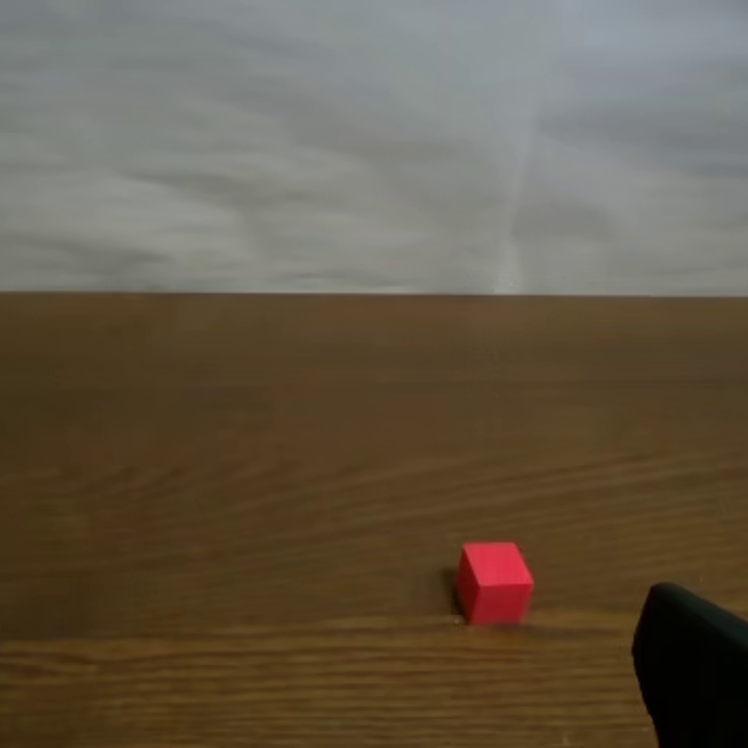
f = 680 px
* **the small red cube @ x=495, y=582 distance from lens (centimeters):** 30.3
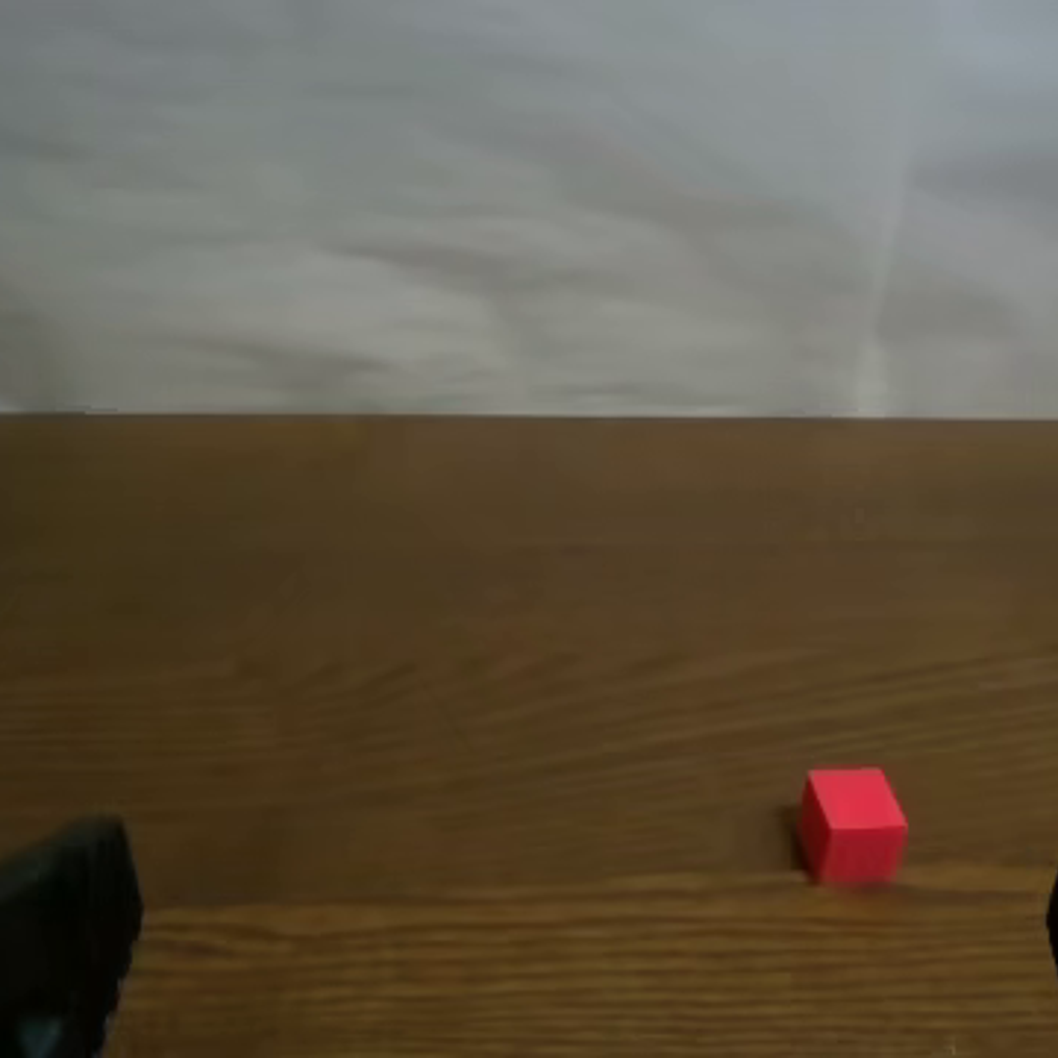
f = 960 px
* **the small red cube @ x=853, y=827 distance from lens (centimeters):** 30.3
